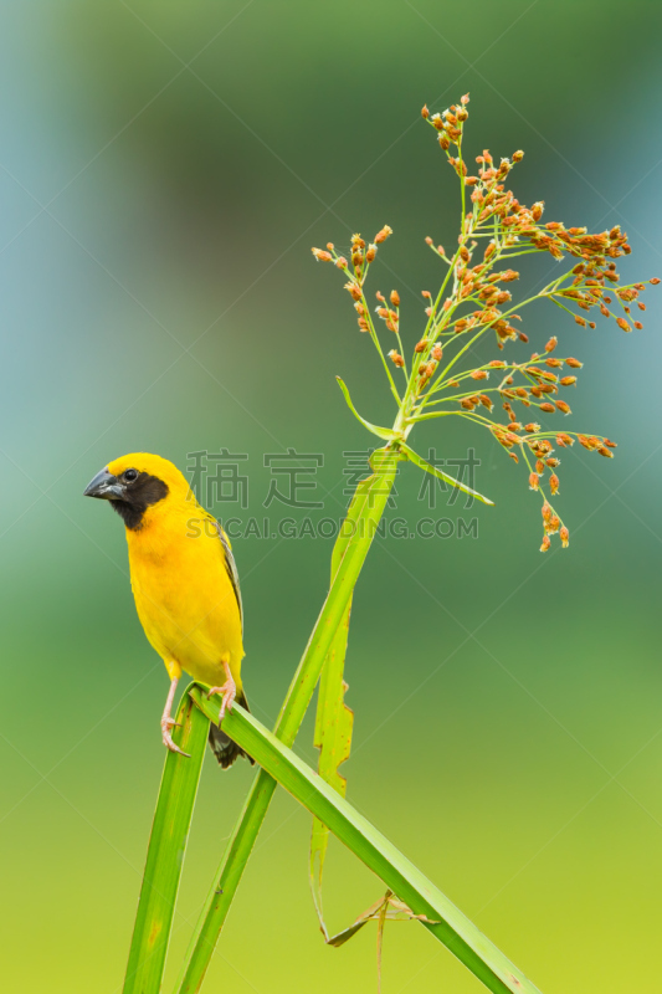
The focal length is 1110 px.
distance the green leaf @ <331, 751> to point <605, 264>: 8.6 inches
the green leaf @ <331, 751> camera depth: 17.2 inches
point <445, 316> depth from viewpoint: 16.6 inches
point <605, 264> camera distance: 17.0 inches
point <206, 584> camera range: 21.6 inches
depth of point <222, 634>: 22.2 inches
